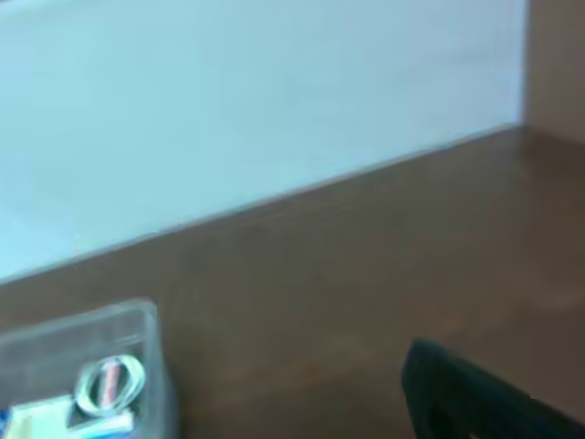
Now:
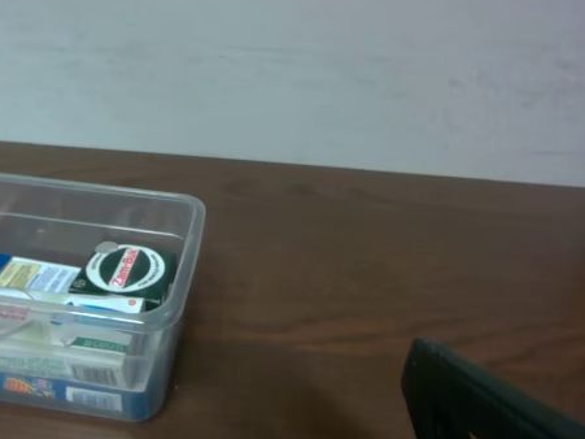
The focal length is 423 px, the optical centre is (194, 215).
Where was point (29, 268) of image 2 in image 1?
[29, 419]
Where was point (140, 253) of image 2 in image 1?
[120, 366]
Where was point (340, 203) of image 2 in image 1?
[285, 231]
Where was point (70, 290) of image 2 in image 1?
[69, 426]
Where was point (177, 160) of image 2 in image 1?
[134, 246]
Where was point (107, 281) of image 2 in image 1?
[98, 404]
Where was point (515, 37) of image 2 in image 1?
[368, 38]
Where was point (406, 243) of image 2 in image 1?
[350, 248]
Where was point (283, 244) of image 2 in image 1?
[246, 293]
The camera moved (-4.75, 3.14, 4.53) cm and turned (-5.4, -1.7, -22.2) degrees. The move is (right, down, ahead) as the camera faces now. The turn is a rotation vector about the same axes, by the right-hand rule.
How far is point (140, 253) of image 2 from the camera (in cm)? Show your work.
Same point in image 1: (120, 366)
Lens distortion: small
Corrected for the turn = (120, 366) rotated by (5.4, 1.7, 22.2) degrees = (92, 287)
Shift in x = 92 - 140 = -48 px
Pixels from centre = 92 - 194 = -102 px
Depth = (focal length * move right - pixels from centre * move ahead) / shift = (423 * (-4.75) - (-102) * 4.53) / (-48) = (-2009.25 - (-462.06)) / (-48) = -1547.19 / (-48) = 32.2 cm
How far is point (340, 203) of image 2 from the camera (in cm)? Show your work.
Same point in image 1: (285, 231)
Lens distortion: small
Corrected for the turn = (285, 231) rotated by (5.4, 1.7, 22.2) degrees = (292, 228)
Shift in x = 292 - 340 = -48 px
Pixels from centre = 292 - 194 = 98 px
Depth = (focal length * move right - pixels from centre * move ahead) / shift = (423 * (-4.75) - 98 * 4.53) / (-48) = (-2009.25 - 443.94) / (-48) = -2453.19 / (-48) = 51.1 cm
